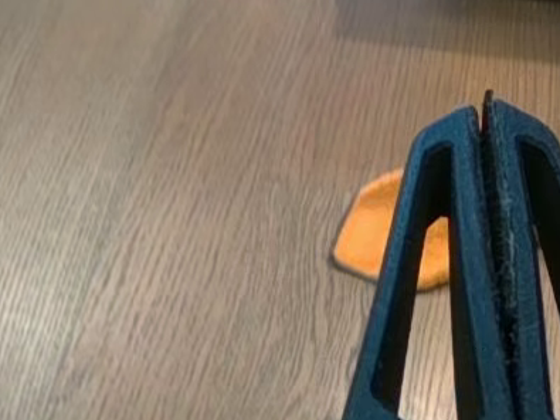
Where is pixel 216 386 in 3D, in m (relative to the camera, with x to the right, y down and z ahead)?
(-0.051, 0.143, 0.759)

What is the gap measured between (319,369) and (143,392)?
0.467 ft

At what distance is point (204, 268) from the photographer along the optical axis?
0.816 metres

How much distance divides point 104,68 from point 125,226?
0.188 metres

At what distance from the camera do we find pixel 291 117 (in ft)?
2.935

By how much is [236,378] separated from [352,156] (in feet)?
0.784

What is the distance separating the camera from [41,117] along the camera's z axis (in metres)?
0.914

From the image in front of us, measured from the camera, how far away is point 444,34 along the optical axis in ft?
3.082

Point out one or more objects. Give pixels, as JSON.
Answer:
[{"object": "cloth", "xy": [366, 226]}]

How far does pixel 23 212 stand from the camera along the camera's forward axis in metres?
0.860

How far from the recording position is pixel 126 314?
799 mm

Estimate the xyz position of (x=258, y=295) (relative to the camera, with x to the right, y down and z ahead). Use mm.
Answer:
(-17, 73, 797)

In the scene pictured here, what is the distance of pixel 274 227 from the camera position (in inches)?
32.71

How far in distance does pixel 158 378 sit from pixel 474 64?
1.440 feet

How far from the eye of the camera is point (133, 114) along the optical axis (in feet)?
2.981
